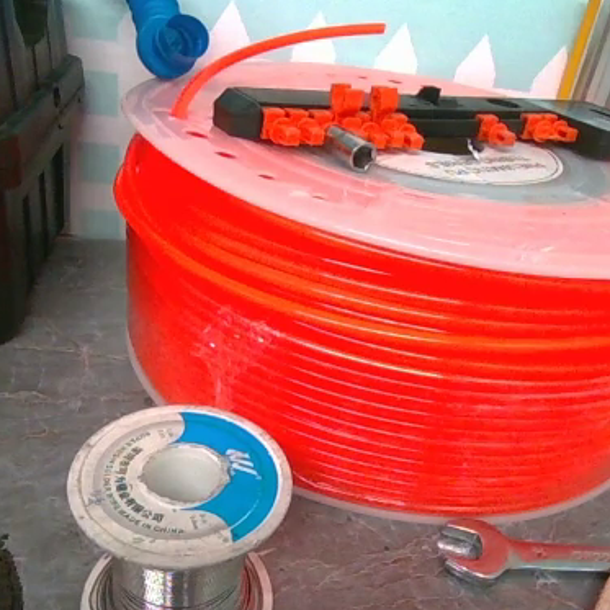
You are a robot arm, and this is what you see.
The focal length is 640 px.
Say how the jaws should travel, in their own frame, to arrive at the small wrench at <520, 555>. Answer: right: 8.6 cm; down: 11.2 cm; forward: 11.6 cm
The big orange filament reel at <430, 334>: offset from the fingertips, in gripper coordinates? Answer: right: 4.3 cm; down: 2.0 cm; forward: 12.3 cm
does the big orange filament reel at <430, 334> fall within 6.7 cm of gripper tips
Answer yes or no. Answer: no
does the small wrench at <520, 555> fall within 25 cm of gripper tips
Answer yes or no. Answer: yes
